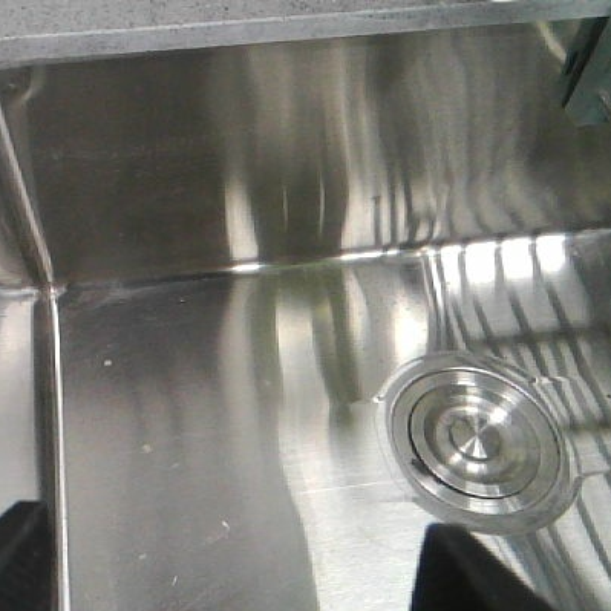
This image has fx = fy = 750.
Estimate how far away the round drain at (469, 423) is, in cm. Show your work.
Real size: about 12.9 cm
Endpoints: (443, 354), (510, 532)
Size in the image = sqrt((510 - 443)^2 + (532 - 354)^2) = 190 px
Depth = focal length * real size / size in the image = 750 * 12.9 / 190 = 50.9 cm
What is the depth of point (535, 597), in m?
0.09
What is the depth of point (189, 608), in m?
0.43
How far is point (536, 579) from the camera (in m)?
0.46
